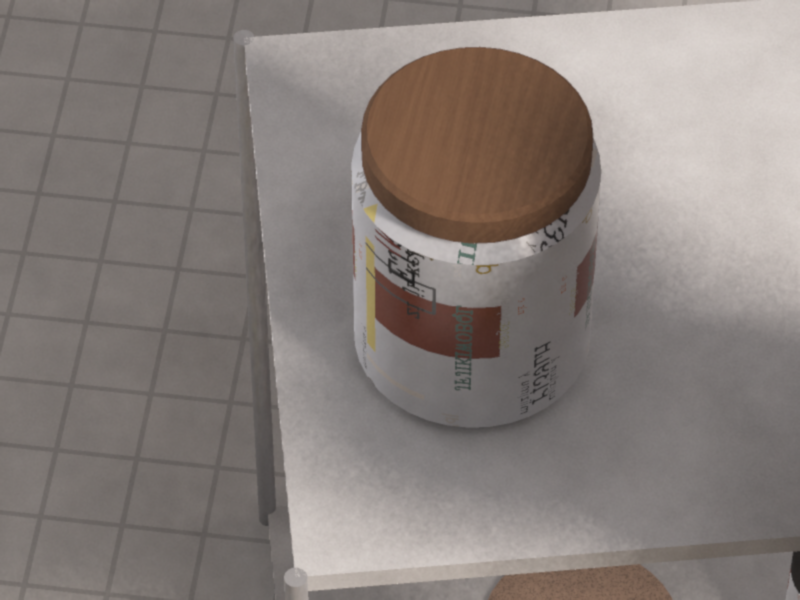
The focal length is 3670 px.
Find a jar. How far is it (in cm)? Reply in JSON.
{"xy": [474, 236], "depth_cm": 121.4}
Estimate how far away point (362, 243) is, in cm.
125.2
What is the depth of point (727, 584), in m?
1.636
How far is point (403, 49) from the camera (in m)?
1.411
